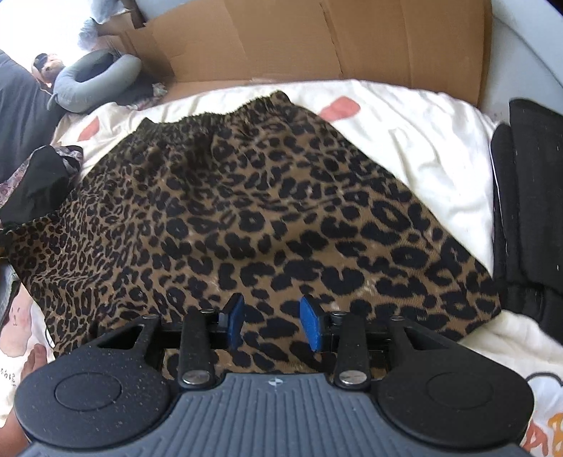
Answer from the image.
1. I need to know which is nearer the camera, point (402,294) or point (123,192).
Point (402,294)
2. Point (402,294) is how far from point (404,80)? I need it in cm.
33.4 cm
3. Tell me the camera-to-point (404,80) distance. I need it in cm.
33.1 cm
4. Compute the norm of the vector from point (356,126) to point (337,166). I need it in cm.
8.7 cm
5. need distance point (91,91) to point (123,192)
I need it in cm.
43.3 cm
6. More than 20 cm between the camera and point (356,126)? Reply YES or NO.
YES
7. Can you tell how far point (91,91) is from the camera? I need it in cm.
49.6 cm
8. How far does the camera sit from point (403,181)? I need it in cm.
23.6 cm
